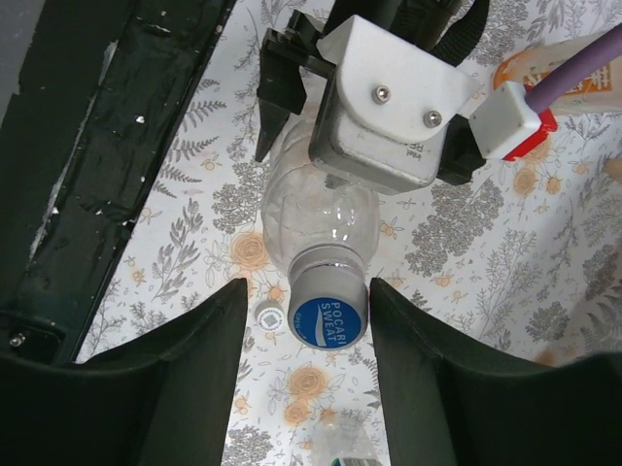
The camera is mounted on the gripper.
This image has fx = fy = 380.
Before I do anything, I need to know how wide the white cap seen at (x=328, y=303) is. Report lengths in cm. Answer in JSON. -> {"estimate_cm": 2.8}
